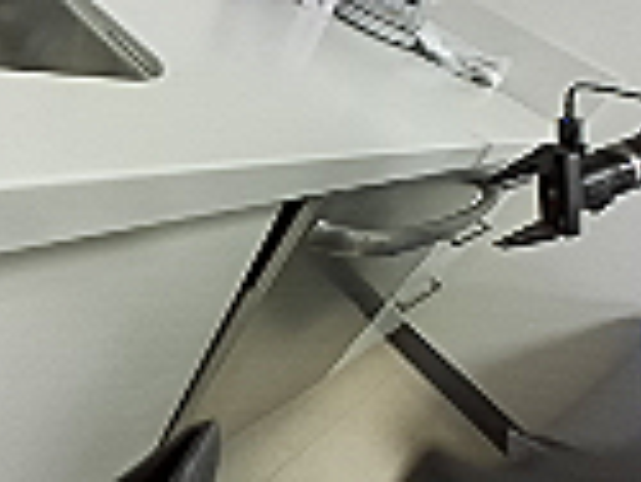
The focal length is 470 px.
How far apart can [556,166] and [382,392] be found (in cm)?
107.8

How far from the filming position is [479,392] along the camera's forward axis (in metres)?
1.528

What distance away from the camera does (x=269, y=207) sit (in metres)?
0.417

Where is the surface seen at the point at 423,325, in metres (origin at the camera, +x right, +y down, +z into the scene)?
(0.339, 0.284, 1.594)

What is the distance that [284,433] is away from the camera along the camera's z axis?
1.199m

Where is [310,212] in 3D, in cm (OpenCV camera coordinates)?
(-1.1, -2.7, 44.8)

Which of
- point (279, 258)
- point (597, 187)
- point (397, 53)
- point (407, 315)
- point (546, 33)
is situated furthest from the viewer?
point (407, 315)

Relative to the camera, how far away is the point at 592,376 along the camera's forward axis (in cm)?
133.7

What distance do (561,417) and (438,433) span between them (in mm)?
344

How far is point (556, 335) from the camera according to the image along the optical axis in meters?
1.366

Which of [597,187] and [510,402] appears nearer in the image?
[597,187]

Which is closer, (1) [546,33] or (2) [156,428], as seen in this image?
(2) [156,428]

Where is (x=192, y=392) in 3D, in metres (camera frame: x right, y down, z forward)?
(-0.175, 0.206, 0.621)

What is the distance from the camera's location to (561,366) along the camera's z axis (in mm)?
1376

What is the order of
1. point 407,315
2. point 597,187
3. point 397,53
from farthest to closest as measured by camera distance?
1. point 407,315
2. point 397,53
3. point 597,187

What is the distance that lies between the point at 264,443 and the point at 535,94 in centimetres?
114.0

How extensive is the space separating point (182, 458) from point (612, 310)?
1.428m

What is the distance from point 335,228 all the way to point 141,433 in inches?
14.90

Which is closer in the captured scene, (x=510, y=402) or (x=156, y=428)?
(x=156, y=428)

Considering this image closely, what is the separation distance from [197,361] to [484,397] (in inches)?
48.24

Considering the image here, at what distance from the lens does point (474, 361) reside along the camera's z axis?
4.983 feet

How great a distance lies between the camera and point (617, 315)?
50.05 inches

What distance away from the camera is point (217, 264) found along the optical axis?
0.423 meters
